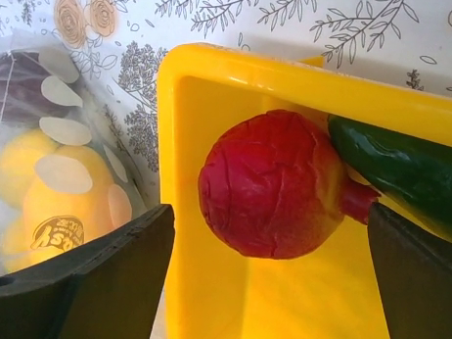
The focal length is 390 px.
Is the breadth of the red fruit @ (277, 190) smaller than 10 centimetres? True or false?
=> True.
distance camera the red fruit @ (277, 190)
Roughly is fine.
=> Around 6 inches.
